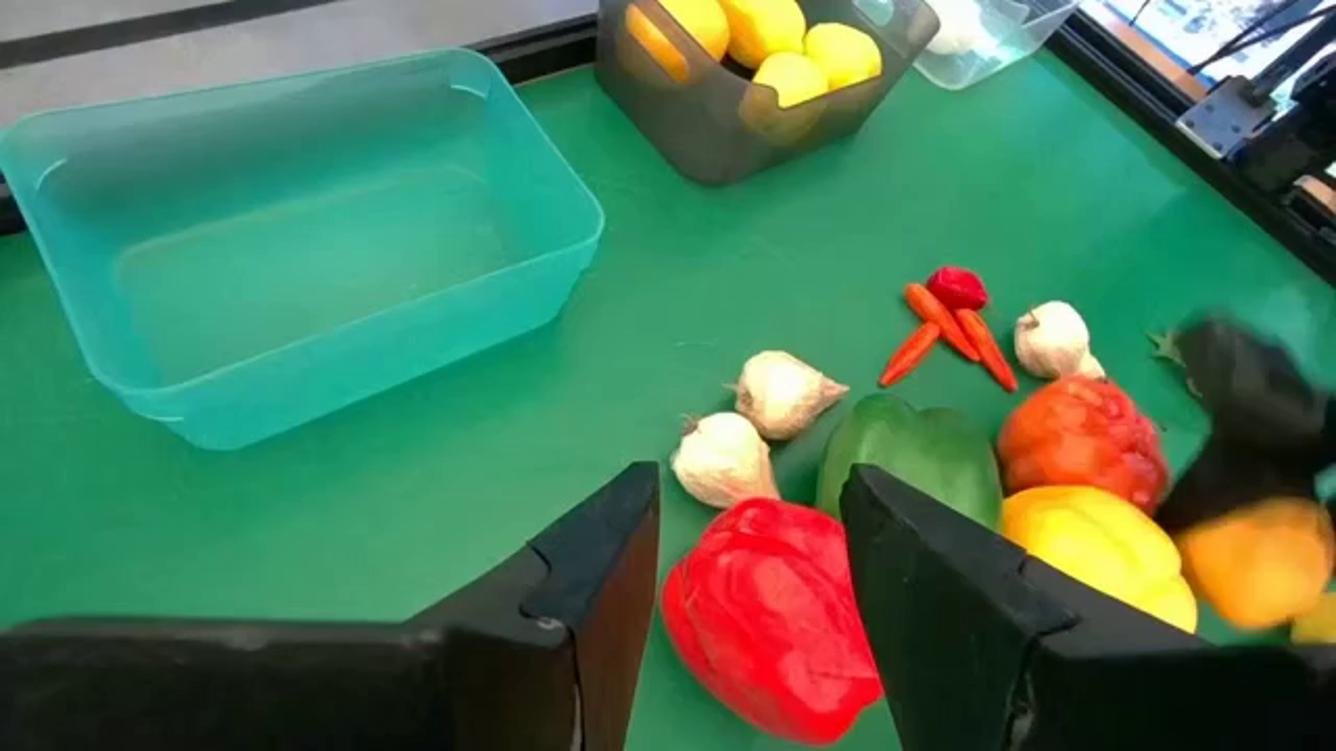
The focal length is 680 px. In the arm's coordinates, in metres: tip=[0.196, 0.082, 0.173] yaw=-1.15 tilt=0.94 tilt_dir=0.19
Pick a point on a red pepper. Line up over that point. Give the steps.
Red pepper: at (957, 284)
Where the gripper would land: (560, 671)
Offset right in the image ≈ 0.213 m
Offset up in the image ≈ 0.220 m
Image right, in the arm's axes = (cos(yaw), sin(yaw)) = (cos(-1.15), sin(-1.15)) = (0.408, -0.913)
Image up, in the arm's axes = (-sin(yaw), cos(yaw)) = (0.913, 0.408)
Move = offset right × image right + offset up × image up = 0.213 × (0.408, -0.913) + 0.220 × (0.913, 0.408) = (0.288, -0.105) m
Goal = tip + move = (0.196, 0.082) + (0.288, -0.105) = (0.484, -0.023) m
Length of the move = √(0.288² + (-0.105)²) = 0.307 m
Lined up before moving (within 0.02 m)? 0.307 ≥ 0.02, so no
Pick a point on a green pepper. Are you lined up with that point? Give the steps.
Green pepper: at (929, 447)
Where the gripper would land: (560, 671)
Offset right in the image ≈ 0.134 m
Offset up in the image ≈ 0.081 m
Image right, in the arm's axes = (cos(yaw), sin(yaw)) = (cos(-1.15), sin(-1.15)) = (0.408, -0.913)
Image up, in the arm's axes = (-sin(yaw), cos(yaw)) = (0.913, 0.408)
Move = offset right × image right + offset up × image up = 0.134 × (0.408, -0.913) + 0.081 × (0.913, 0.408) = (0.129, -0.089) m
Goal = tip + move = (0.196, 0.082) + (0.129, -0.089) = (0.325, -0.007) m
Length of the move = √(0.129² + (-0.089)²) = 0.157 m
Lined up (within 0.02 m)? 0.157 ≥ 0.02, so no
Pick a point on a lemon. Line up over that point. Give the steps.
Lemon: at (842, 51)
Where the gripper would land: (560, 671)
Offset right in the image ≈ 0.140 m
Offset up in the image ≈ 0.369 m
Image right, in the arm's axes = (cos(yaw), sin(yaw)) = (cos(-1.15), sin(-1.15)) = (0.408, -0.913)
Image up, in the arm's axes = (-sin(yaw), cos(yaw)) = (0.913, 0.408)
Move = offset right × image right + offset up × image up = 0.140 × (0.408, -0.913) + 0.369 × (0.913, 0.408) = (0.394, 0.023) m
Goal = tip + move = (0.196, 0.082) + (0.394, 0.023) = (0.590, 0.105) m
Length of the move = √(0.394² + 0.023²) = 0.395 m
Lined up before moving (within 0.02 m)? 0.395 ≥ 0.02, so no
